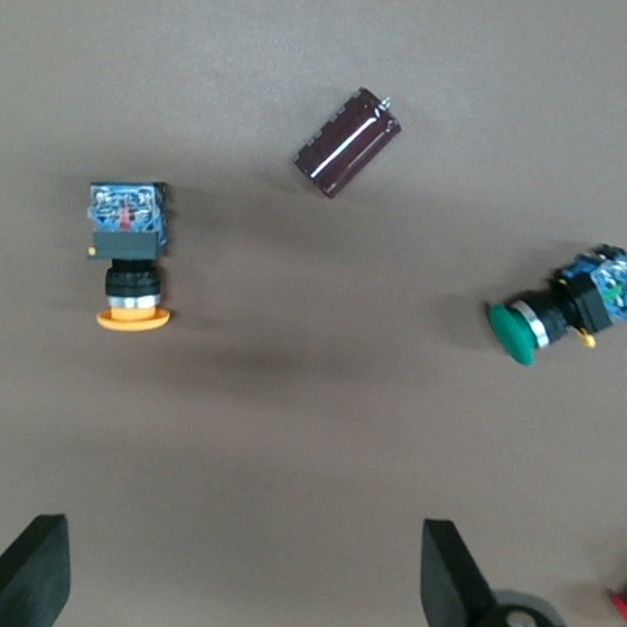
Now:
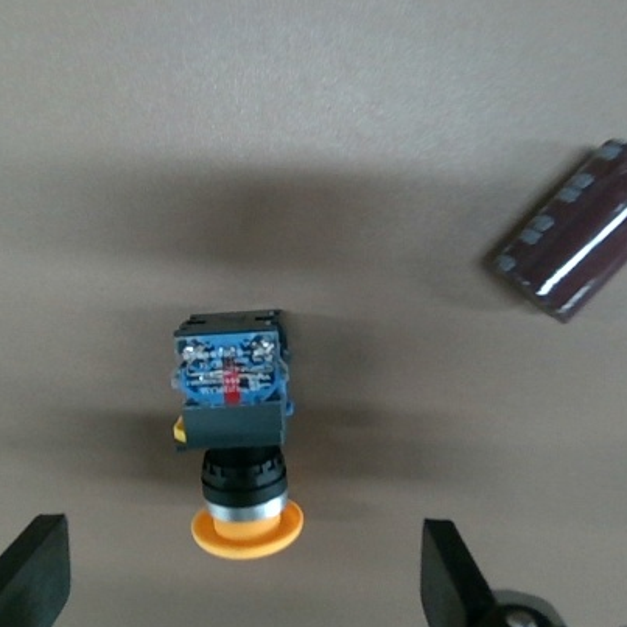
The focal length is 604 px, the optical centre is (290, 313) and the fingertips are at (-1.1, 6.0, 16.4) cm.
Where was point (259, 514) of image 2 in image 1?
[139, 304]
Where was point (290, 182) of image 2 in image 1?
[172, 99]
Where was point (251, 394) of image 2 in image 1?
[136, 224]
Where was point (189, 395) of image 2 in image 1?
[97, 223]
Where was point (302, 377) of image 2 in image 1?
[175, 227]
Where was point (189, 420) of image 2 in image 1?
[97, 239]
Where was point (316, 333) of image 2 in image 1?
[185, 199]
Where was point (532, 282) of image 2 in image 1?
[308, 169]
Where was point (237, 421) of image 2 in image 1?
[127, 242]
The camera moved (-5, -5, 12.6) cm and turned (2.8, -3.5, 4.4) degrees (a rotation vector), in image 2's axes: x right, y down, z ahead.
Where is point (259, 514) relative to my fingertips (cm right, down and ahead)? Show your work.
In image 1: (139, 304)
Lens distortion: small
With the camera's turn undone = (139, 304) rotated by (-2.8, 3.5, -4.4) degrees = (178, 343)
Parallax in y = 343 − 514 = -171 px
Pixels from centre = 343 − 313 = 30 px
Depth = (focal length × move down − pixels from centre × move ahead) / parallax = (604 × (-5) − 30 × 12.6) / (-171) = (-3020 − 378) / (-171) = -3398 / (-171) = 19.9 cm
Right of the camera = (x − centre x) × depth / focal length = (259 − 290) × 19.9 / 604 = -1.0 cm
Down from the camera = (y − centre y) × depth / focal length = (514 − 313) × 19.9 / 604 = 6.6 cm
Offset = (right, down, depth) − fingertips = (-1.0, 6.6, 19.9) − (-1.1, 6.0, 16.4) = (0.1, 0.6, 3.5) cm
If I closed now, would that point be between the fingertips? no
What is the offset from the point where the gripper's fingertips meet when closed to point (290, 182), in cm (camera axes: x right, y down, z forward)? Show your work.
In image 1: (172, 99)
Lens distortion: small
With the camera's turn undone = (172, 99) rotated by (-2.8, 3.5, -4.4) degrees = (197, 142)
Parallax in x = 197 − 290 = -93 px
Pixels from centre = 197 − 290 = -93 px
Depth = (focal length × move right − pixels from centre × move ahead) / parallax = (604 × (-5) − (-93) × 12.6) / (-93) = (-3020 − (-1171.8)) / (-93) = -1848.2 / (-93) = 19.9 cm
Right of the camera = (x − centre x) × depth / focal length = (290 − 290) × 19.9 / 604 = 0.0 cm
Down from the camera = (y − centre y) × depth / focal length = (182 − 313) × 19.9 / 604 = -4.3 cm
Offset = (right, down, depth) − fingertips = (0.0, -4.3, 19.9) − (-1.1, 6.0, 16.4) = (1.1, -10.3, 3.5) cm
If I closed now, would that point be between the fingertips? no
